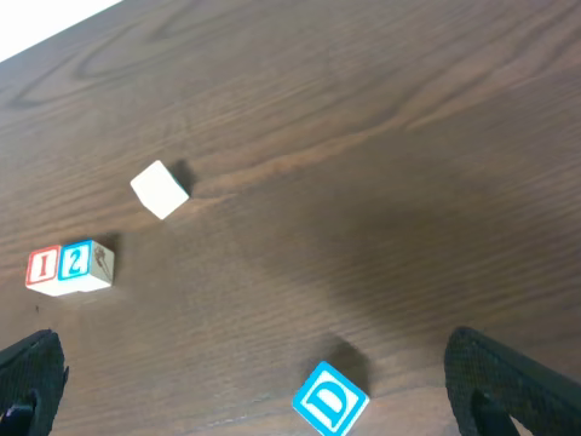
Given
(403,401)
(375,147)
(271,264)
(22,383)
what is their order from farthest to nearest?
1. (375,147)
2. (271,264)
3. (403,401)
4. (22,383)

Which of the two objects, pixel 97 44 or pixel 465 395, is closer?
pixel 465 395

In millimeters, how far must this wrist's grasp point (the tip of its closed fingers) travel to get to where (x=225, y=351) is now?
181

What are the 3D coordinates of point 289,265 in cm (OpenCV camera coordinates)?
(-0.1, 3.4, 27.9)

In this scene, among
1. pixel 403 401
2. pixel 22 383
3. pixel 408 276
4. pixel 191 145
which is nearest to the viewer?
pixel 22 383

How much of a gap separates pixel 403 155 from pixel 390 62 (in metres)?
0.094

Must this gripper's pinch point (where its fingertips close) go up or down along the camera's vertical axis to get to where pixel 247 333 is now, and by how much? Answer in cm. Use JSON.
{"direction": "down", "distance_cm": 4.4}

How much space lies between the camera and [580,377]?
22.0 cm

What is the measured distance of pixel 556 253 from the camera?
0.248 metres

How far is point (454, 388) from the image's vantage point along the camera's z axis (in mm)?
95

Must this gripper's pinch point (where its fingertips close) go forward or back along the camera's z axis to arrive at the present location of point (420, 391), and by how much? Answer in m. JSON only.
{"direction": "forward", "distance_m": 0.137}

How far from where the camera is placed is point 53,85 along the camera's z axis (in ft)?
1.442

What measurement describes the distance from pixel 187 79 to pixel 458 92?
24.8 cm

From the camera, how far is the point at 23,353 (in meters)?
0.075

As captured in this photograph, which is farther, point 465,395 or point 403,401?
point 403,401

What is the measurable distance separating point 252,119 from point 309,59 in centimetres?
7.8

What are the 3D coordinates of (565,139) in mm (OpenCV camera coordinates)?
(179, -51, 276)

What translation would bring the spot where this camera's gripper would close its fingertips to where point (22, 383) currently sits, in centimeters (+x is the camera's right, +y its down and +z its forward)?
(-4.4, -0.1, -2.0)

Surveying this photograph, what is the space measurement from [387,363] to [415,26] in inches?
10.97

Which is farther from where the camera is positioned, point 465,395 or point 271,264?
point 271,264

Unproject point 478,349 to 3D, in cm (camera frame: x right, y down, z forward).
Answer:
(4.0, 2.8, 8.8)

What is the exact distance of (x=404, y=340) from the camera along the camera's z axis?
0.800 feet

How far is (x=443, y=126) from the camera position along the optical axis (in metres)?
0.301

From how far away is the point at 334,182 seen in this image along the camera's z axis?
0.986 feet

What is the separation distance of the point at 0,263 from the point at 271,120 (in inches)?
11.29

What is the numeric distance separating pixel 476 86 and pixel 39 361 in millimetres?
327

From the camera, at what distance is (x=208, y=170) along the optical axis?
0.332m
